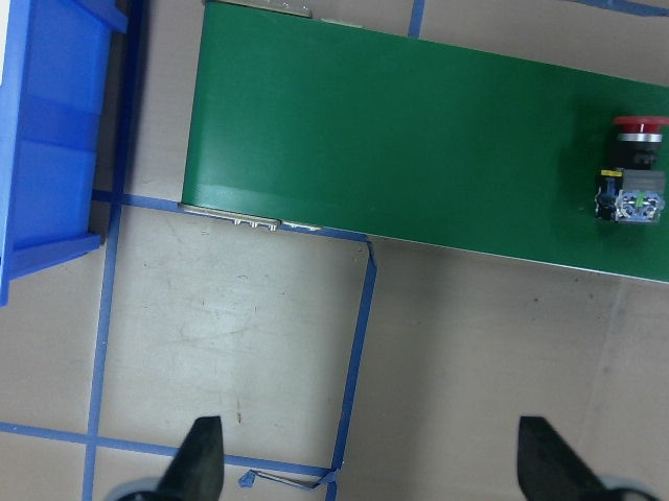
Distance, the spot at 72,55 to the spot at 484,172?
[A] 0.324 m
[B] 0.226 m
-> A
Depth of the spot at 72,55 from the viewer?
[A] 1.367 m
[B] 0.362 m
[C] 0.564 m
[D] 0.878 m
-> B
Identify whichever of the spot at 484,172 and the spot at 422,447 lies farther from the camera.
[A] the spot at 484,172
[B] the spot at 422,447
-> B
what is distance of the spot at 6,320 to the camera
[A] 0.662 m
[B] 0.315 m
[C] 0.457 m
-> C
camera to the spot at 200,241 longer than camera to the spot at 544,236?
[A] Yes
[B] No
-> A
